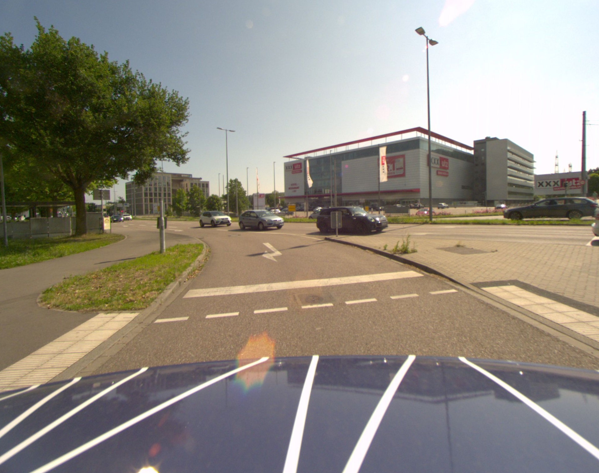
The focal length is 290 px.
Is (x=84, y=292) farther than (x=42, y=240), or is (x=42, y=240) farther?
(x=42, y=240)

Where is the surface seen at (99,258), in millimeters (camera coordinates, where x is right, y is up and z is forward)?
(-7434, -778, 11249)

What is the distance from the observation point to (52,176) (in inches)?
732

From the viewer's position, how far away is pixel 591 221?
774 centimetres

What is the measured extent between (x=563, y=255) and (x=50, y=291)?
40.4 feet

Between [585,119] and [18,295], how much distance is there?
51248mm

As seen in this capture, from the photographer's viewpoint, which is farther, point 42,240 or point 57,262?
point 42,240

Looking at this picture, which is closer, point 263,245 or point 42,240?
point 263,245

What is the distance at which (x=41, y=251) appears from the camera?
1351cm

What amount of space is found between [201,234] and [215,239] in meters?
4.81

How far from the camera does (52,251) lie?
12.9m

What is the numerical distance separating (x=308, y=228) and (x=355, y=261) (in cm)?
1290

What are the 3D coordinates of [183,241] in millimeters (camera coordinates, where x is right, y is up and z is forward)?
(-6041, -224, 15453)

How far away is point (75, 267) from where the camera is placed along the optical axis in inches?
384

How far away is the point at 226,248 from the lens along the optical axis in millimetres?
13080

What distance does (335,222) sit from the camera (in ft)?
43.7

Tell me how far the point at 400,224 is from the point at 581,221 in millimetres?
10470

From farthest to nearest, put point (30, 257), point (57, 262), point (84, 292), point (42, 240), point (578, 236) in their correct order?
point (42, 240) → point (30, 257) → point (57, 262) → point (578, 236) → point (84, 292)

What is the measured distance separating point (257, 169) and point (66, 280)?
56979 mm

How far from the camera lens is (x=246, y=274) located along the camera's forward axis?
7.55 metres

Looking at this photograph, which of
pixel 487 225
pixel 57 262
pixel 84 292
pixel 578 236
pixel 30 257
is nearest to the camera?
pixel 84 292

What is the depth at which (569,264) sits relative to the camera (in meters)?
6.10

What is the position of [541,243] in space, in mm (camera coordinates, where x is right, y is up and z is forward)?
(8058, -231, 9023)
